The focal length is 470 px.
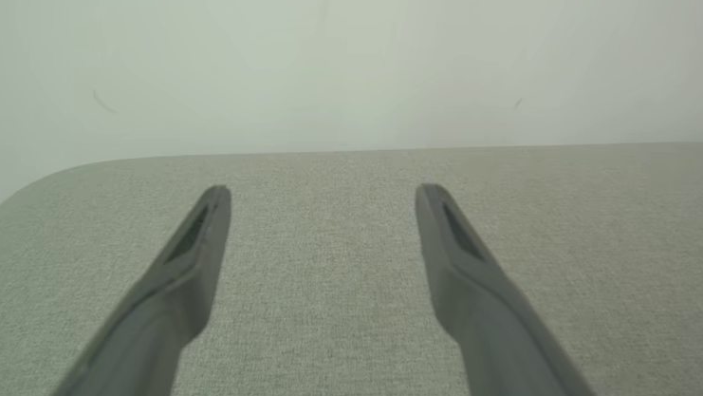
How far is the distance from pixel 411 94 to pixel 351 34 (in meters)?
0.120

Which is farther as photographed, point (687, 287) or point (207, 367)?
point (687, 287)

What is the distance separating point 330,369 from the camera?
9.99 inches

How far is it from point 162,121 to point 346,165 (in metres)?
0.342

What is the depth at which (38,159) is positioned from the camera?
666mm

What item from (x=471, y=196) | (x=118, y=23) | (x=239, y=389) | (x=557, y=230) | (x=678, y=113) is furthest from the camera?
(x=678, y=113)

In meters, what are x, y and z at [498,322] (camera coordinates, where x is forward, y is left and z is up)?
(0.080, -0.025, -0.021)

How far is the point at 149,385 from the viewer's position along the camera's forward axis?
0.216 ft

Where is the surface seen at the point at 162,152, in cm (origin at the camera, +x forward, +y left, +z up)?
(67.6, 28.5, 6.9)

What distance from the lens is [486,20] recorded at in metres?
0.626

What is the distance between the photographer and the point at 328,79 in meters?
0.647

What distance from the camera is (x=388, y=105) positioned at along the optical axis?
26.40 inches

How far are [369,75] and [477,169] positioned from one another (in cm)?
25.9

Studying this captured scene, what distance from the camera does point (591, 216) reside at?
376 mm

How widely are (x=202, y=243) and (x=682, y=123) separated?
0.824m

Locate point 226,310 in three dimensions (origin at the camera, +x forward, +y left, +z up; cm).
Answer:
(28.7, 7.9, -7.0)

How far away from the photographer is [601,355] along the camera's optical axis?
0.262m

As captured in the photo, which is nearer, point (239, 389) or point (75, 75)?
point (239, 389)

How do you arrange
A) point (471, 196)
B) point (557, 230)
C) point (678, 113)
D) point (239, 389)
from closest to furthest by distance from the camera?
1. point (239, 389)
2. point (557, 230)
3. point (471, 196)
4. point (678, 113)

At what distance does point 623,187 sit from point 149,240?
408mm

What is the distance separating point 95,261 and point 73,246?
0.035 meters

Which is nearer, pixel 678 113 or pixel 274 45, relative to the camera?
pixel 274 45

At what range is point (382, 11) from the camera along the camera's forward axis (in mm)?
612
